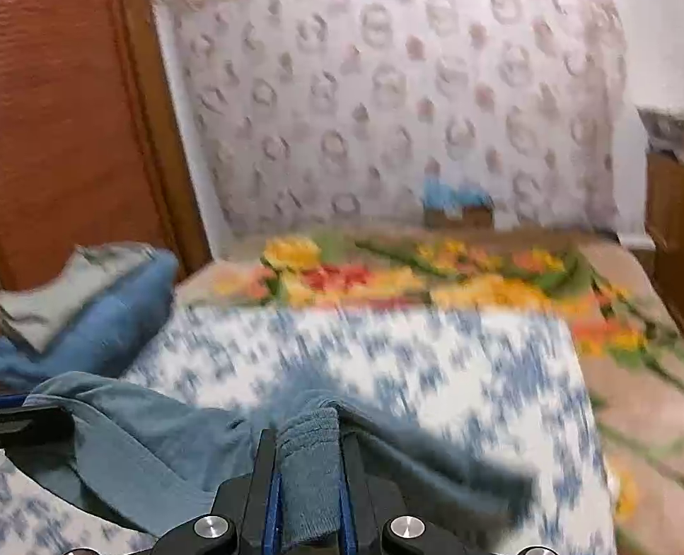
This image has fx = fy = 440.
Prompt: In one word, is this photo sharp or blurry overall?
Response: Blurry

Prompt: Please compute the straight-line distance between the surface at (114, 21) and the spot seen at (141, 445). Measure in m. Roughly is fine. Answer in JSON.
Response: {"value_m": 1.6}

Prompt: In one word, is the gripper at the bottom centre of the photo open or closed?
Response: Closed

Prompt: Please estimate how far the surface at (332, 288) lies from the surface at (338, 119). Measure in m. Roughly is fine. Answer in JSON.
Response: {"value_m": 1.2}

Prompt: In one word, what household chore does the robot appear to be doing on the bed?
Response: Folding

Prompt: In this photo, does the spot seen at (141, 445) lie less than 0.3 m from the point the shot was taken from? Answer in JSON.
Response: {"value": true}

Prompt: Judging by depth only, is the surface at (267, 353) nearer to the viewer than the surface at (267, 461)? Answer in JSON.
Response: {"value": false}

